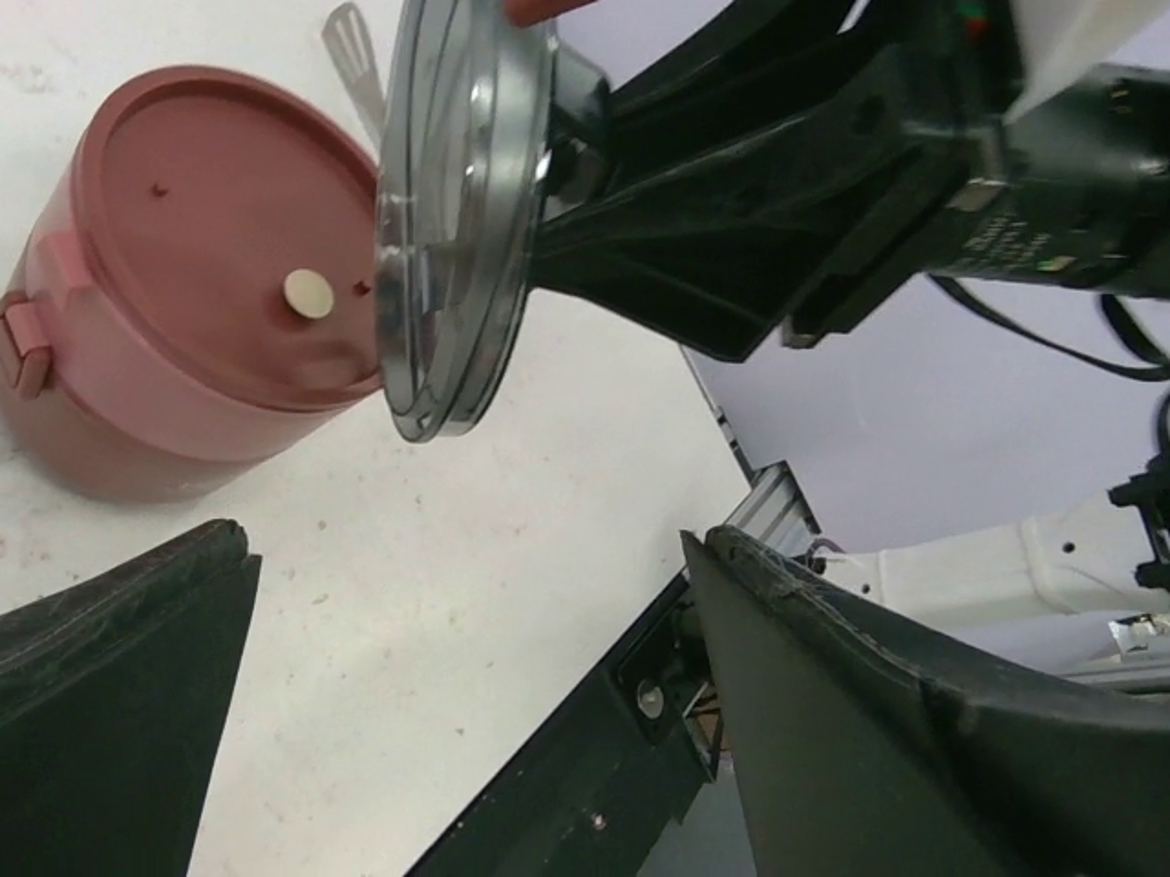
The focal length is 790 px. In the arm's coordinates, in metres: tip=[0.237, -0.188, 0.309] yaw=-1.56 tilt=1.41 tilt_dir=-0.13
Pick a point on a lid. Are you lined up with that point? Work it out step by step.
Lid: pixel (222, 183)
Going straight down, the gripper lands at: (39, 708)
Error right in the image ≈ -0.021 m (measured parallel to the ground, though from here the point appears right of the landing spot)
Error up in the image ≈ 0.177 m
Image right, in the arm's axes = (cos(yaw), sin(yaw)) = (cos(-1.56), sin(-1.56)) = (0.011, -1.000)
Image up, in the arm's axes = (-sin(yaw), cos(yaw)) = (1.000, 0.011)
Move = error right × image right + error up × image up = -0.021 × (0.011, -1.000) + 0.177 × (1.000, 0.011) = (0.177, 0.023) m
New position = tip + move = (0.237, -0.188) + (0.177, 0.023) = (0.414, -0.165) m
Length of the move = √(0.177² + 0.023²) = 0.178 m
Lined up (within 0.02 m)? 0.178 ≥ 0.02, so no
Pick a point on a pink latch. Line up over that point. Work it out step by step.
Pink latch: pixel (22, 348)
Going straight down, the gripper lands at: (39, 708)
Error right in the image ≈ -0.061 m
Error up in the image ≈ 0.112 m
Image right, in the arm's axes = (cos(yaw), sin(yaw)) = (cos(-1.56), sin(-1.56)) = (0.011, -1.000)
Image up, in the arm's axes = (-sin(yaw), cos(yaw)) = (1.000, 0.011)
Move = error right × image right + error up × image up = -0.061 × (0.011, -1.000) + 0.112 × (1.000, 0.011) = (0.111, 0.062) m
New position = tip + move = (0.237, -0.188) + (0.111, 0.062) = (0.348, -0.126) m
Length of the move = √(0.111² + 0.062²) = 0.127 m
Lined up already (within 0.02 m)? 0.127 ≥ 0.02, so no
